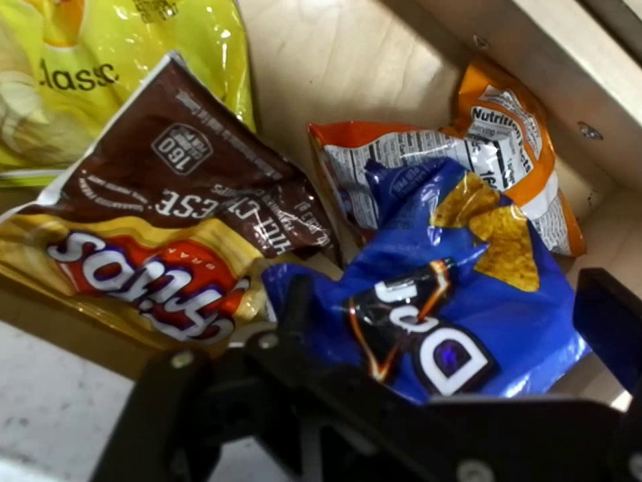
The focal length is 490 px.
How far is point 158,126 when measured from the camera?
0.174 meters

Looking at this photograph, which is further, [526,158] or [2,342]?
[526,158]

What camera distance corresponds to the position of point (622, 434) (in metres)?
0.072

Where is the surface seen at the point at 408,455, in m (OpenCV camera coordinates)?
(0.013, 0.032, 0.072)

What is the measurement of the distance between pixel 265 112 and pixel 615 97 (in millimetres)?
145

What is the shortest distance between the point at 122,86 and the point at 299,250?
0.308ft

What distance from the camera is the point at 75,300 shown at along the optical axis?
0.239 m

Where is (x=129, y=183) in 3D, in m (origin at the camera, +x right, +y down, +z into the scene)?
(-0.072, -0.022, 0.190)

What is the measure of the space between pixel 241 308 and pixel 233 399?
133 millimetres

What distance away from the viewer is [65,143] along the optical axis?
0.193 meters

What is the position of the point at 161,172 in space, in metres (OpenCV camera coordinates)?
(-0.060, -0.026, 0.188)

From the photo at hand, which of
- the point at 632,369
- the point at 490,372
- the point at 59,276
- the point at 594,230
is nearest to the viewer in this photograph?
the point at 632,369

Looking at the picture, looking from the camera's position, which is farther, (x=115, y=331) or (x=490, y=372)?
(x=115, y=331)

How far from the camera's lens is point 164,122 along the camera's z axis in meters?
0.174

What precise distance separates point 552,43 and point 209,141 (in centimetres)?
11.8

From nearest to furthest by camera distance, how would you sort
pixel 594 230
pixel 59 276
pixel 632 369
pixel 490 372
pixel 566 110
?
pixel 632 369
pixel 490 372
pixel 566 110
pixel 59 276
pixel 594 230

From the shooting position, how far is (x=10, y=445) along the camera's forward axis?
0.108 meters

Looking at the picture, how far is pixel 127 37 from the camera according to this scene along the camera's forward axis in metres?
0.183

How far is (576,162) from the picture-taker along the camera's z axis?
24.5cm

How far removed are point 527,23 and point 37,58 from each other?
163mm

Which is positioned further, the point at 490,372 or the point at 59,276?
the point at 59,276

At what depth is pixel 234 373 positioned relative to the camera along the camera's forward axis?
0.111m

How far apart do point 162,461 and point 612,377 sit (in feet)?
0.624
